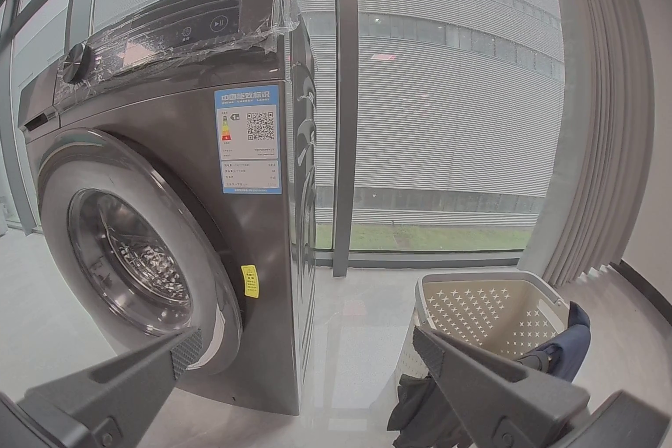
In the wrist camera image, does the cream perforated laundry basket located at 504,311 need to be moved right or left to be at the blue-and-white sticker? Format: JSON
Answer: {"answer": "left"}
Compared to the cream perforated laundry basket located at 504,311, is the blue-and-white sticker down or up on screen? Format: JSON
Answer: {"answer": "up"}
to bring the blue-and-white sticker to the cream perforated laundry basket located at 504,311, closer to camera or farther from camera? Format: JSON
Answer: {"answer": "farther"}
